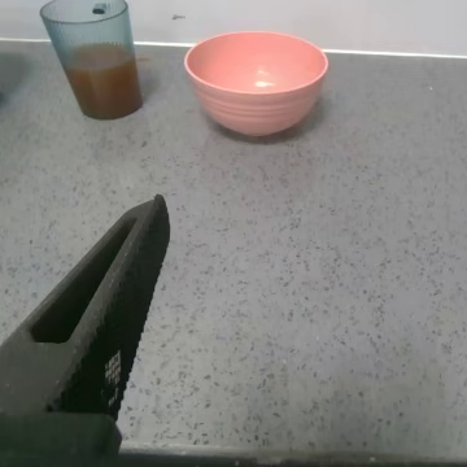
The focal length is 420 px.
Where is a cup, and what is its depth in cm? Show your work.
Location: (92, 59)
Edges: (60, 62), (133, 51)
Size in the image = sqrt((133 - 60)^2 + (62 - 51)^2) = 74 px
Actual size ≈ 7.4 cm
Depth = focal length * actual size / size in the image = 420 * 7.4 / 74 = 42.0 cm
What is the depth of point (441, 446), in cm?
24.5
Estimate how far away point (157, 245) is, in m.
0.113
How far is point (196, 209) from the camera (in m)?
0.382
